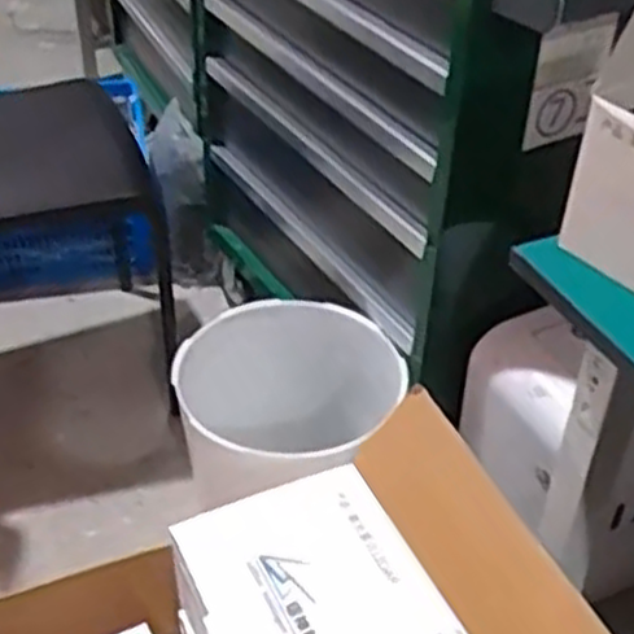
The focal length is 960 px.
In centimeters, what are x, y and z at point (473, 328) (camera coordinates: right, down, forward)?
(19.4, 1.5, 120.0)

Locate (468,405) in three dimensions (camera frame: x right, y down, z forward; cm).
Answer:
(19.2, 11.2, 122.5)

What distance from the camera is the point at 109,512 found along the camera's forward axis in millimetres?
1474

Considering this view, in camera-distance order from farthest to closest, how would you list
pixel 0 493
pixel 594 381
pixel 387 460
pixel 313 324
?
pixel 0 493
pixel 313 324
pixel 387 460
pixel 594 381

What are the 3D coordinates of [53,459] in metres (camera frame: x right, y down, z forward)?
(-0.417, 0.226, 1.506)

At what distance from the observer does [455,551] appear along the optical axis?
37.11 inches

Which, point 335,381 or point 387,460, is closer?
point 387,460

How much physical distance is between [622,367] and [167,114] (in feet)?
4.02

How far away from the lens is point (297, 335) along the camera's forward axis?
129.5 cm

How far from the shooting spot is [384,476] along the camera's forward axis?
1039 mm

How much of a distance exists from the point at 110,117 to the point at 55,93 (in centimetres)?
13.5

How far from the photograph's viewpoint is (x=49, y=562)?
1398 mm

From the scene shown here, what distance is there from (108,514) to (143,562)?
0.41 m

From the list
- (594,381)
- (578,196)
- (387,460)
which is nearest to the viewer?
(578,196)

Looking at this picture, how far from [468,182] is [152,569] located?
561mm

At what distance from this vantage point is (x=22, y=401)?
5.246 ft

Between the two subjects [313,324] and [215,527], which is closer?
[215,527]

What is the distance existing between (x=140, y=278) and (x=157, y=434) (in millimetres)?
424

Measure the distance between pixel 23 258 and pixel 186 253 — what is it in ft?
0.99

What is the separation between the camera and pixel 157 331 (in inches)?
68.35

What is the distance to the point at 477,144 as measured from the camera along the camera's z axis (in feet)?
3.37

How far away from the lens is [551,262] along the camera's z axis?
2.301 ft

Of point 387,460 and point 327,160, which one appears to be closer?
point 387,460
